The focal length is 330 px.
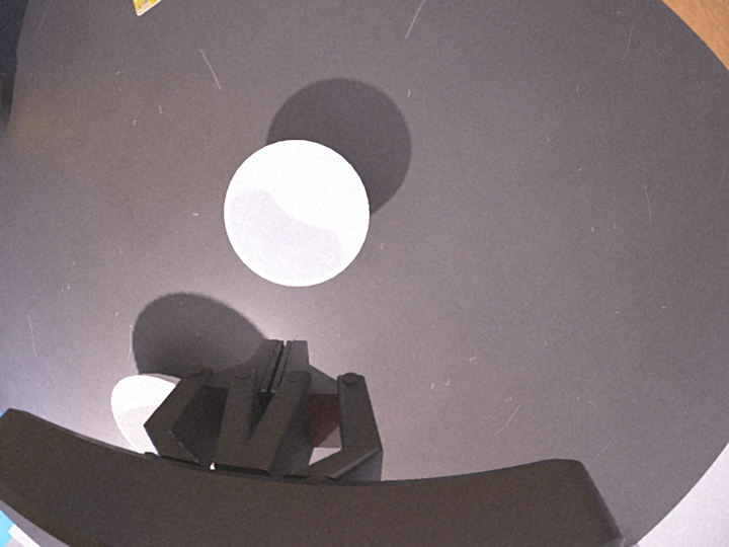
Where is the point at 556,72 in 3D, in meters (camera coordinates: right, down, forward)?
(0.147, -0.154, 0.191)

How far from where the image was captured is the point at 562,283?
0.245m

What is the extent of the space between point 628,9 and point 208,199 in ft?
1.339

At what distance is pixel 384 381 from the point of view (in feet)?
0.890

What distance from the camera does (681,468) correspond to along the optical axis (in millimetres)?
393

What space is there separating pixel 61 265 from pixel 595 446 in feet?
2.171

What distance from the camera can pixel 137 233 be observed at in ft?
0.745

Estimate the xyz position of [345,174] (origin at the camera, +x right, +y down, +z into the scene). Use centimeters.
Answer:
(-1.2, -6.2, 20.0)

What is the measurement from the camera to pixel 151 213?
0.730 feet

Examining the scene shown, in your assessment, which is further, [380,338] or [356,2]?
[380,338]

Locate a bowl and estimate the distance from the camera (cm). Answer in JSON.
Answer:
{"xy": [296, 213], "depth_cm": 22.2}

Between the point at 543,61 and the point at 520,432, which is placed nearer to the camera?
the point at 543,61

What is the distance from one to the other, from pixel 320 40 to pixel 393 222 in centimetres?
14.1

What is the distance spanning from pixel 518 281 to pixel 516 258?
19 mm

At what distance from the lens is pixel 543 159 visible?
8.41 inches

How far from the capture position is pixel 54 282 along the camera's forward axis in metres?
0.239

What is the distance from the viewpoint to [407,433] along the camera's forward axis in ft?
0.959
